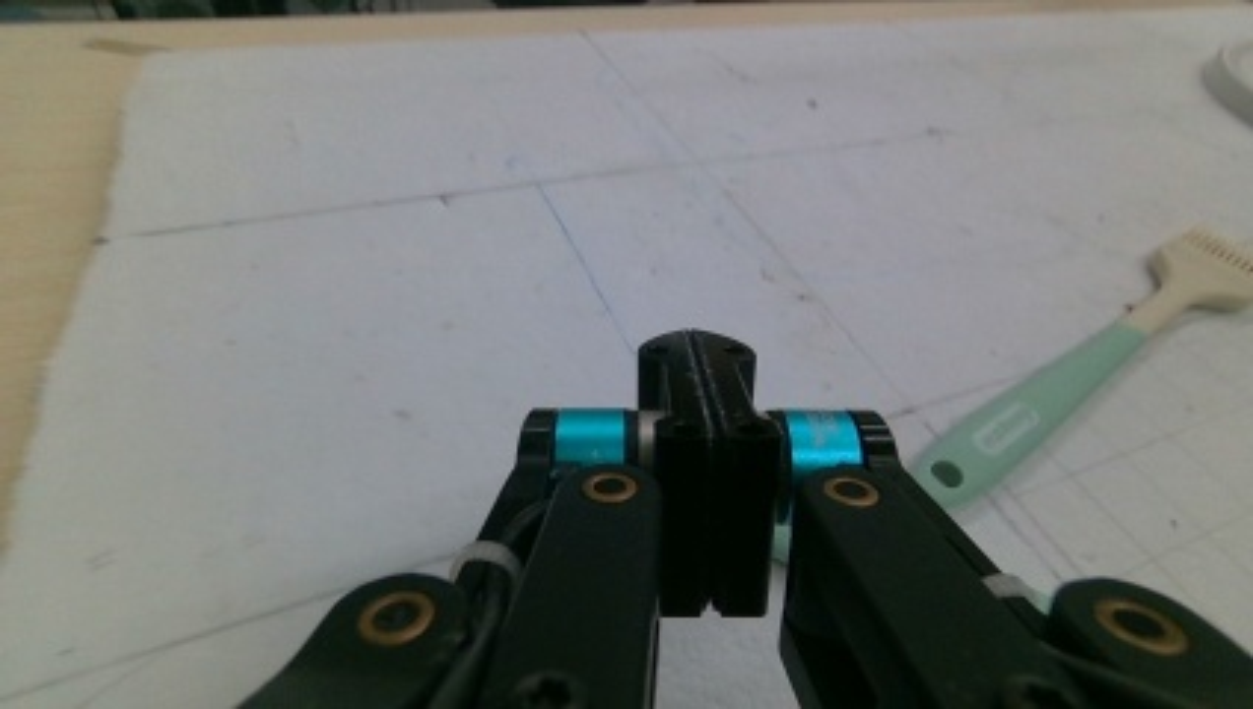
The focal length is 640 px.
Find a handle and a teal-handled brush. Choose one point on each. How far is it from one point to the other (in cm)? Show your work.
Handle: pixel (973, 456), depth ≈ 15.4 cm
Teal-handled brush: pixel (1204, 267), depth ≈ 22.5 cm
Difference across the image ≈ 13.2 cm
Depth difference = 22.5 − 15.4 = 7.1 cm
Distance = √(difference across the image² + depth difference²) = √(13.2² + 7.1²) = 15.0 cm
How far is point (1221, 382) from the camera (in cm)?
19.3
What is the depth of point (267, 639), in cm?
11.7
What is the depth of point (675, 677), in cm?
11.9
